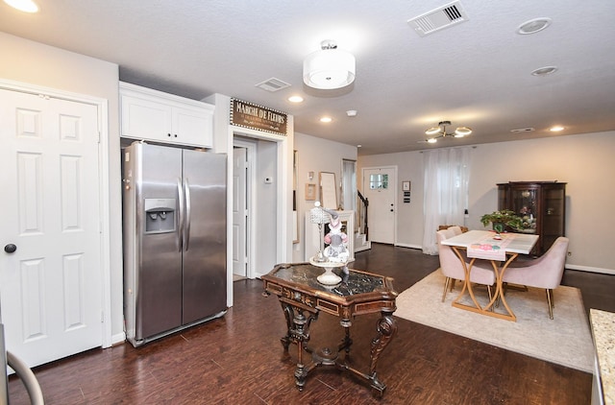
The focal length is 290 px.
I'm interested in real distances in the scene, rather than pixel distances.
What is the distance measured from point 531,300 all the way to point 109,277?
4.94m

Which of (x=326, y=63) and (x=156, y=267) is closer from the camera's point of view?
(x=326, y=63)

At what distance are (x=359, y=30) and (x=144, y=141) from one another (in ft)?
7.41

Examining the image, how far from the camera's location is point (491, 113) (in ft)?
13.1

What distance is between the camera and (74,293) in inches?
95.6

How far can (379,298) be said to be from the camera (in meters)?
1.93

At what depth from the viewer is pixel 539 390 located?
2.10 m

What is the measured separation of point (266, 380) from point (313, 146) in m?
4.27

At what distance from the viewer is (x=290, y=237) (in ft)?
13.9

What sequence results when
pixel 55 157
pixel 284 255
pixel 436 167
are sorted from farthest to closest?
pixel 436 167
pixel 284 255
pixel 55 157

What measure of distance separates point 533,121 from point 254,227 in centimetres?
459

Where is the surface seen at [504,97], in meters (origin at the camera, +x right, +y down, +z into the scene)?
(2.27, -1.21, 3.33)

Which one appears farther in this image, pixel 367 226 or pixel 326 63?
pixel 367 226

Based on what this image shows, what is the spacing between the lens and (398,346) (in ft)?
8.81

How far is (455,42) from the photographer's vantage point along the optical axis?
2.17 meters

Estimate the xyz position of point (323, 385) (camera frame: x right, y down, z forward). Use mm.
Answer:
(117, 1346, 2135)

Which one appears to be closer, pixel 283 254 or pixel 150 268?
pixel 150 268

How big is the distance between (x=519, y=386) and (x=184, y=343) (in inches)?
109

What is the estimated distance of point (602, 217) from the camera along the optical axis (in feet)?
16.9

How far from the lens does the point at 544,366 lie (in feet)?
7.88

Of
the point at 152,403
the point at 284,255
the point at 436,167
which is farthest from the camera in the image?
the point at 436,167

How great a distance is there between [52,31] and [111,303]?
2214 millimetres

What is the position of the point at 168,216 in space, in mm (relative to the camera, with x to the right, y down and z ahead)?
(-1329, 133, 2779)
